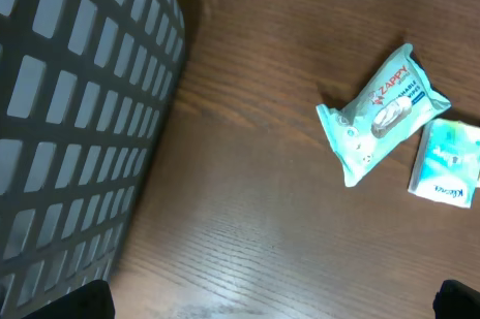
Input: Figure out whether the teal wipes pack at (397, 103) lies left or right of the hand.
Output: right
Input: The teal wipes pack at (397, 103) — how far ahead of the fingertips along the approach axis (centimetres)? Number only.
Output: 22.6
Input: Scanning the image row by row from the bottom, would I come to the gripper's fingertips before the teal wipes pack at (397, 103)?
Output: yes
